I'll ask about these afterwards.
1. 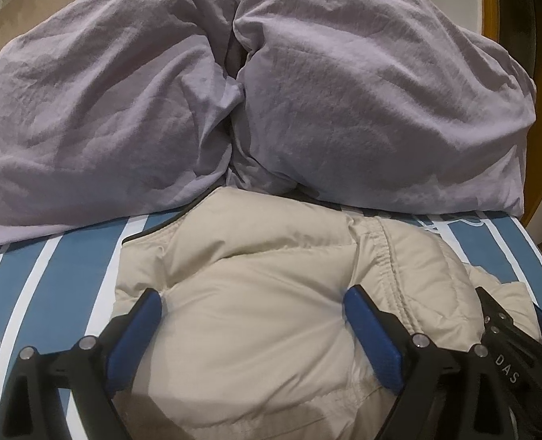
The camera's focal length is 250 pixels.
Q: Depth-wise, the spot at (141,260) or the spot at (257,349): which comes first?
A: the spot at (257,349)
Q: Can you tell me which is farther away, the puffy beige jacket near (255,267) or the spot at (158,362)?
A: the puffy beige jacket near (255,267)
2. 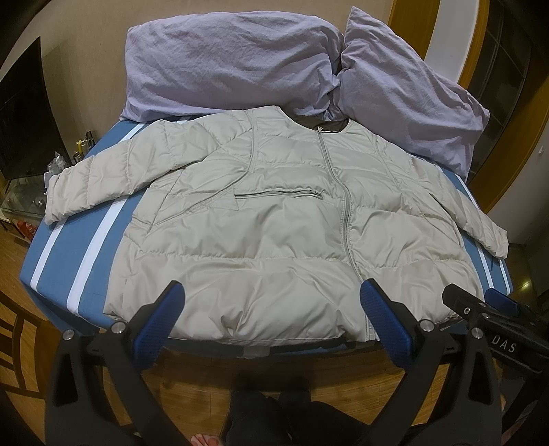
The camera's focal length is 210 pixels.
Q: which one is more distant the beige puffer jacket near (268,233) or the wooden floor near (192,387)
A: the wooden floor
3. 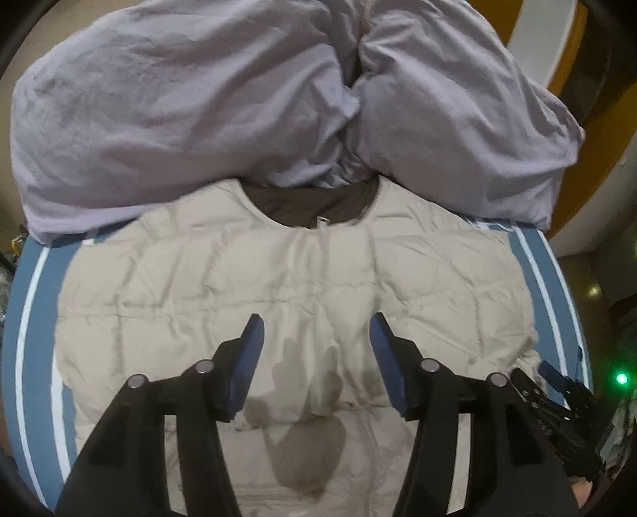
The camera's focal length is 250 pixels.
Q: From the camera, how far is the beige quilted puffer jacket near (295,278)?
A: 24.5 centimetres
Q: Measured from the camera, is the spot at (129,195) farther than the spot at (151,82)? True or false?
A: true
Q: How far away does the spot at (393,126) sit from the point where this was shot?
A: 25.8 centimetres
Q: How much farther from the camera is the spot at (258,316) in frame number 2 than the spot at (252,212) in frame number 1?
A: 4.4 centimetres
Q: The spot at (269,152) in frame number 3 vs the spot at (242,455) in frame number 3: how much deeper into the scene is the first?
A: 13.6 centimetres
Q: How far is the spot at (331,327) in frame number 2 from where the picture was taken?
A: 17.7 centimetres
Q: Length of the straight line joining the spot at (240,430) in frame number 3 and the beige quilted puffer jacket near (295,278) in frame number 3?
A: 15.3 centimetres
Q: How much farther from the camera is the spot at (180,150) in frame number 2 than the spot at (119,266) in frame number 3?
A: 11.1 centimetres
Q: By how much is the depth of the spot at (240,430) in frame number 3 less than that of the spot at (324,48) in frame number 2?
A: 26.0 centimetres
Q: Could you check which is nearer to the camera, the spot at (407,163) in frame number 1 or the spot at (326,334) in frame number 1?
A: the spot at (326,334) in frame number 1
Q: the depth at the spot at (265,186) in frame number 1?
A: 28.5 centimetres
